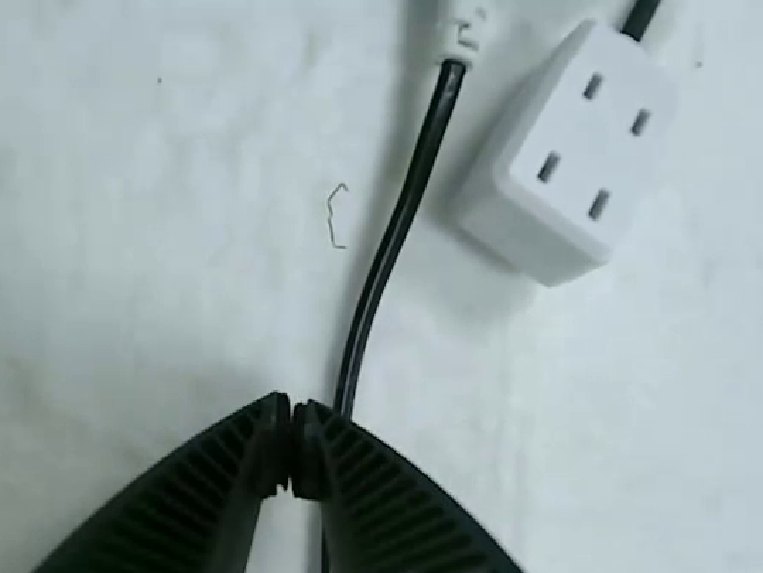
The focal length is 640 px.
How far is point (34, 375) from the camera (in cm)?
12.6
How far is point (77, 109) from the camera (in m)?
0.129
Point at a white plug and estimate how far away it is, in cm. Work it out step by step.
Position in the image: (561, 174)
Endpoints: (512, 263), (636, 42)
Apparent span = √((636 − 512)² + (263 − 42)²) = 253 px
Physical span ≈ 5.0 cm
Depth = focal length × physical span ÷ apparent span = 640 × 5.0 ÷ 253 = 12.6 cm
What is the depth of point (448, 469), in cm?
14.0
